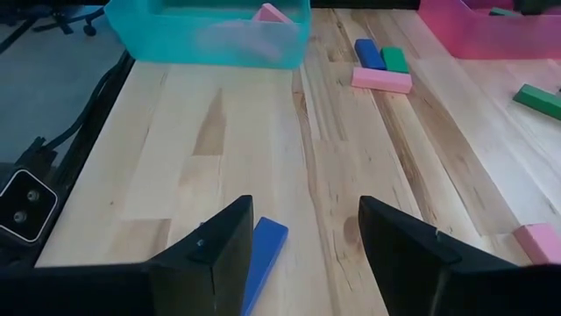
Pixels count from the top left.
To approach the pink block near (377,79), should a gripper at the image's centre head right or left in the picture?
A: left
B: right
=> B
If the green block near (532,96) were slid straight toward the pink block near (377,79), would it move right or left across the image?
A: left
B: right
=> A
